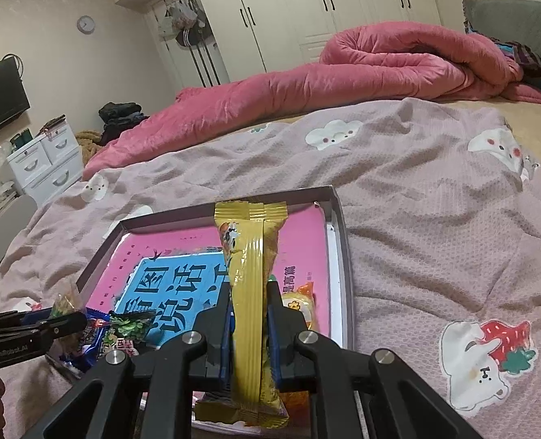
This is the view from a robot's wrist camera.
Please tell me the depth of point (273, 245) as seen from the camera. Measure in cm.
12.9 centimeters
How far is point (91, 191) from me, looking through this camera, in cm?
50.7 centimeters
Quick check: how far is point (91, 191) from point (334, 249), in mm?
591 millimeters
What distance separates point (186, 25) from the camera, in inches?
91.6 inches
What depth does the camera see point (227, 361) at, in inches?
2.8 inches
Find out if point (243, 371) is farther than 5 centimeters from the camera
yes
